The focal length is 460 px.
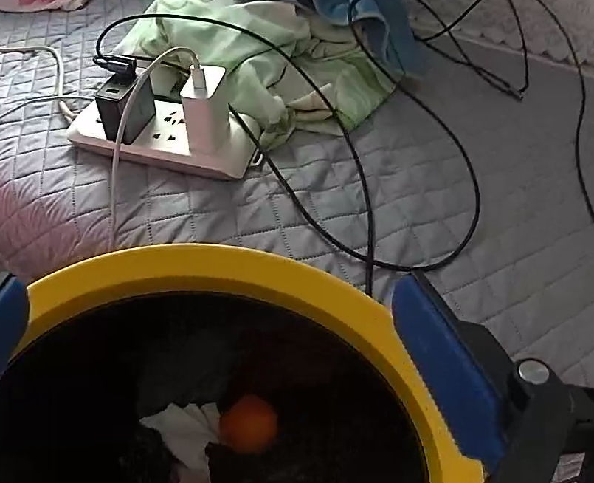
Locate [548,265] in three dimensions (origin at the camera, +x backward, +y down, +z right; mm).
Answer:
(-367, 33, 229)

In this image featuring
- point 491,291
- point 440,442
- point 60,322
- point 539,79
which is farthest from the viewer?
point 539,79

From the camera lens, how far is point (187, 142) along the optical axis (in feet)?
1.366

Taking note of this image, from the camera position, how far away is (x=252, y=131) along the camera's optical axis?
17.12 inches

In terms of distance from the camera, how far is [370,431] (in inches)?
9.30

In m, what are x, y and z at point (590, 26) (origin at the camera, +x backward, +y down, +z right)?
(-0.569, -0.306, 0.503)

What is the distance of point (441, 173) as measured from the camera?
1.441 feet

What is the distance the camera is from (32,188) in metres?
0.400

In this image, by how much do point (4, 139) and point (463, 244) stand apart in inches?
19.75

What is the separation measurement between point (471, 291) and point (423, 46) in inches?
16.46

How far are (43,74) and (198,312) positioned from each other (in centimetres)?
49.4

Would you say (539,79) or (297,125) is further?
(539,79)

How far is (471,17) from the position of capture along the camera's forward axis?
63.6 centimetres

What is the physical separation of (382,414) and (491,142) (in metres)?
0.360

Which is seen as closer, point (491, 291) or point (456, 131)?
point (491, 291)

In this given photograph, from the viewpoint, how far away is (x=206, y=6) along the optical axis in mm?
501

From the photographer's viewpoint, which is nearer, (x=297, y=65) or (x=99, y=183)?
(x=99, y=183)

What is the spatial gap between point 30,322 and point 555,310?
14.97 inches

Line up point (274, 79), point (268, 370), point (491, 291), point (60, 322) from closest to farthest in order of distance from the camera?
point (60, 322) → point (268, 370) → point (491, 291) → point (274, 79)

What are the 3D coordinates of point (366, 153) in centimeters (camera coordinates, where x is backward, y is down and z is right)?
(-45.5, -8.7, 7.2)

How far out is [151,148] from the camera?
0.411 m

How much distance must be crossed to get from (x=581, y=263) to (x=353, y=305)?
10.88 inches

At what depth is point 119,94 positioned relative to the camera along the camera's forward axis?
0.374m
